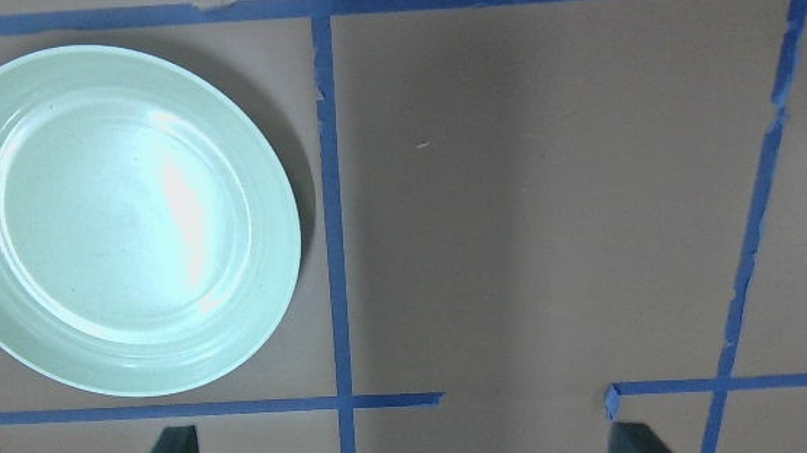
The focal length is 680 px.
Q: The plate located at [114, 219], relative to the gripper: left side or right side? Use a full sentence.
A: The side of the gripper that the plate located at [114, 219] is on is the left.
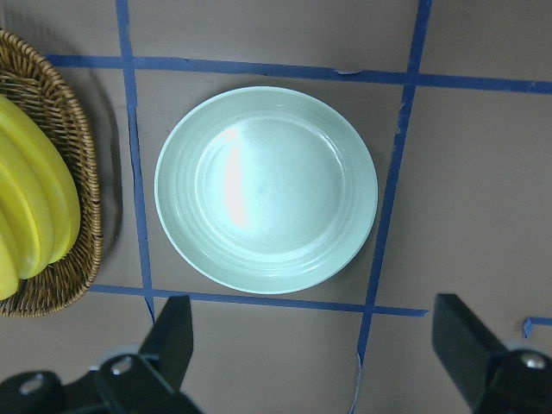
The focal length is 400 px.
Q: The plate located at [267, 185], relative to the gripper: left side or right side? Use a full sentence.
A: The side of the gripper that the plate located at [267, 185] is on is the left.
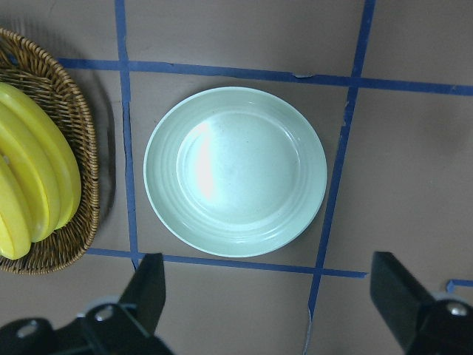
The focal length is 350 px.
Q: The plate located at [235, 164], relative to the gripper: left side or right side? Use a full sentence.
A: The side of the gripper that the plate located at [235, 164] is on is the left.
